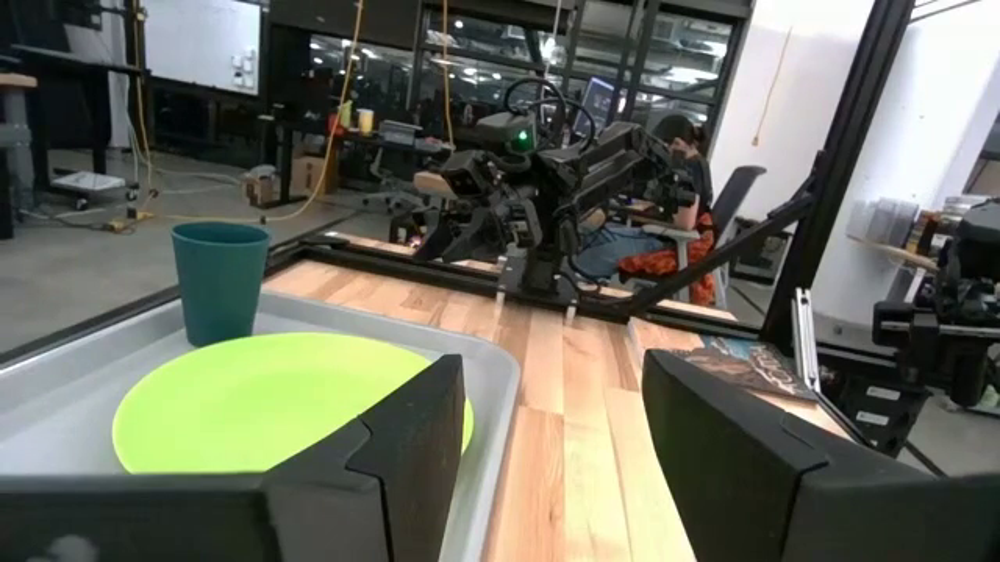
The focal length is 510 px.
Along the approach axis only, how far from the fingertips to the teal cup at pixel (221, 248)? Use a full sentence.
Along the tool axis, the teal cup at pixel (221, 248) sits beyond the tool tip by 34.3 cm.

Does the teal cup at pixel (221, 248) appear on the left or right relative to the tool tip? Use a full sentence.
To center on the teal cup at pixel (221, 248), the arm must translate left.

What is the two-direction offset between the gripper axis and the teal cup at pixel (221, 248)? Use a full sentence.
The in-plane displacement from the gripper axis to the teal cup at pixel (221, 248) amounts to 26.9 cm left and 6.9 cm down.

